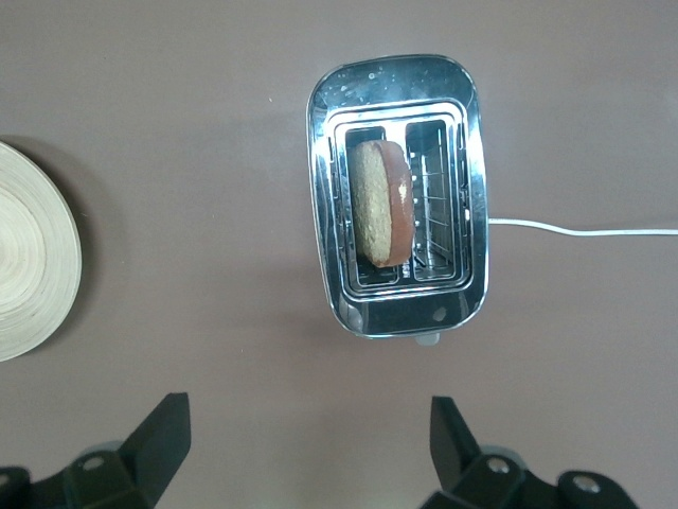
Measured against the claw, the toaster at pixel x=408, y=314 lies right.
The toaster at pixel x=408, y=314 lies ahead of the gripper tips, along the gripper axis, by 0.216 m.
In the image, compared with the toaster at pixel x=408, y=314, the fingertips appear lower.
